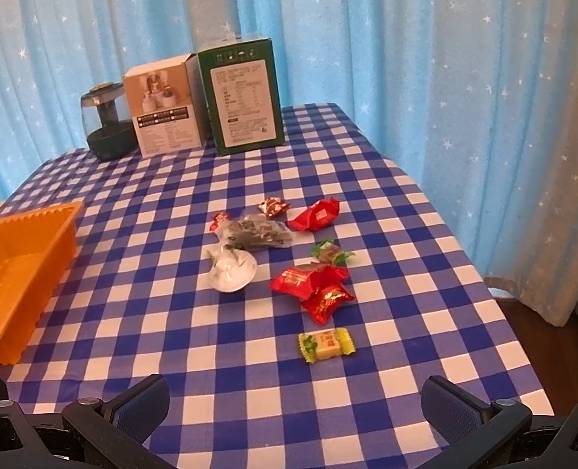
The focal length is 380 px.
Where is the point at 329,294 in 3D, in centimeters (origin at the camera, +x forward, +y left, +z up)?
(36.2, -3.8, -5.7)

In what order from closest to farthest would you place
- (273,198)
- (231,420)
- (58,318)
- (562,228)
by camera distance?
(231,420) → (58,318) → (273,198) → (562,228)

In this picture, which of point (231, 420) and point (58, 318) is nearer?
point (231, 420)

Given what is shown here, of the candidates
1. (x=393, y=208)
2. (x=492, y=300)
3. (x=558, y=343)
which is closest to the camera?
(x=492, y=300)

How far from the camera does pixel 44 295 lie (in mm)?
417

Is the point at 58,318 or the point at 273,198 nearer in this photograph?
the point at 58,318

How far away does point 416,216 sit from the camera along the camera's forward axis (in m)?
0.484

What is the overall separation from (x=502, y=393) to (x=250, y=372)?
0.719ft

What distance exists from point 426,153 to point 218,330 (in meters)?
0.834

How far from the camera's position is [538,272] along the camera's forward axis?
1157 millimetres

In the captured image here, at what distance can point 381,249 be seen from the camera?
1.439 ft

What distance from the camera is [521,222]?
109.8 cm

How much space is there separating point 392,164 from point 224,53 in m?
0.336

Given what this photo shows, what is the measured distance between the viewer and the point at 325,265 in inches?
15.11

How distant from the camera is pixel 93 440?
0.064 m

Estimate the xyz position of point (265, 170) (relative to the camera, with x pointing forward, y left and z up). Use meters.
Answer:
(0.624, 0.038, 0.105)

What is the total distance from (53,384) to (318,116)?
73.2 centimetres

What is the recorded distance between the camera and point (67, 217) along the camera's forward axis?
0.508 m

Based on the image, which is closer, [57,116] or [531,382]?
[531,382]

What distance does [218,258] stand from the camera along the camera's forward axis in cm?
42.6

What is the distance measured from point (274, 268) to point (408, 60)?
708 mm

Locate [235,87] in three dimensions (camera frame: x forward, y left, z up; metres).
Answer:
(0.638, 0.092, 0.259)

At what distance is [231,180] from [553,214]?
40.59 inches
